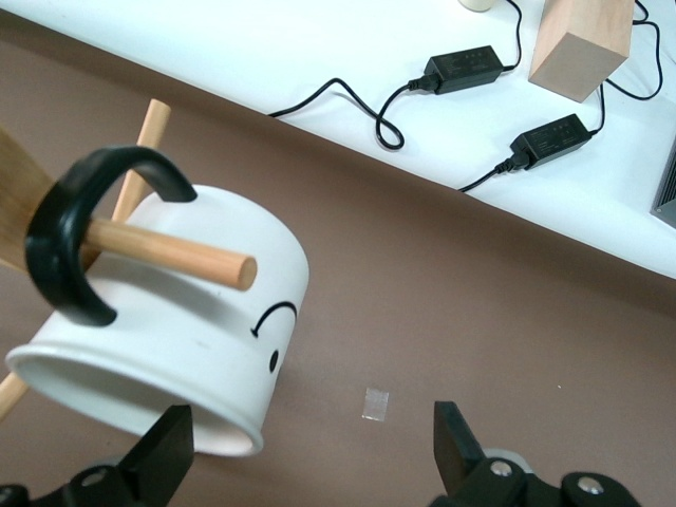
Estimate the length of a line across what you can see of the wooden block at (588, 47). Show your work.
True size ≈ 13.3 cm
Edge pixels: (537, 39), (627, 54)
Size in pixels = sqrt((627 - 537)^2 + (54 - 39)^2) = 91 px
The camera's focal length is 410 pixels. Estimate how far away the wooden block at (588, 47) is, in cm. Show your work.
Distance = focal length * true size / size in pixels = 410 * 13.3 / 91 = 59.9 cm
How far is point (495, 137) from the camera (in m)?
0.579
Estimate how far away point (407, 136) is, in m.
0.552
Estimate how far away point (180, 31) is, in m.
0.546
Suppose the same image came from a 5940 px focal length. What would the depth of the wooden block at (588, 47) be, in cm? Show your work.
Distance = focal length * true size / size in pixels = 5940 * 13.3 / 91 = 868.2 cm
